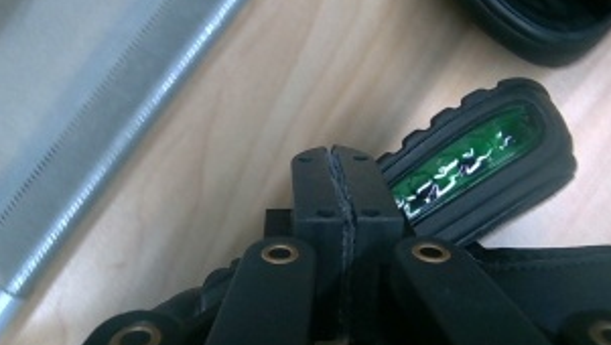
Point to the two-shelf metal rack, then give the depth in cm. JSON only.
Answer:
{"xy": [21, 84], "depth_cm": 18.6}

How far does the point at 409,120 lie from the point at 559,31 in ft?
0.198

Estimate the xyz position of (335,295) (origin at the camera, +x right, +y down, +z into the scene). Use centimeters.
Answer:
(0.6, 2.6, 9.1)

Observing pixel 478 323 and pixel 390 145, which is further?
pixel 390 145

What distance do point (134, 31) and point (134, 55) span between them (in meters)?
0.011

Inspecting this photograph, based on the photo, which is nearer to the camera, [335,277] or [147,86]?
[335,277]

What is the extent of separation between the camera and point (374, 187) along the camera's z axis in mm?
104

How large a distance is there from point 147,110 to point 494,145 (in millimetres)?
134

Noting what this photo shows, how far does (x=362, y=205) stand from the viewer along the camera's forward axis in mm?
94

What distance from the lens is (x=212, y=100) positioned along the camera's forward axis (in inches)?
7.34

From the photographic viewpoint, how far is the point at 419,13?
7.61 inches

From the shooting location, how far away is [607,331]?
0.202ft

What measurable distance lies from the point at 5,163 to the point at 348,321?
16.5cm

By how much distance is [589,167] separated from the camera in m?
0.183

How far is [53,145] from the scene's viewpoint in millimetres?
182

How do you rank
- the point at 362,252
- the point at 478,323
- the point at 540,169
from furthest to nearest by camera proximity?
the point at 540,169 > the point at 362,252 > the point at 478,323

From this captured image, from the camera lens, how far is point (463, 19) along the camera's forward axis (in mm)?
193

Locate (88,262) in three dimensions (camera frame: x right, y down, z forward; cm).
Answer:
(-8.8, 3.7, 17.5)
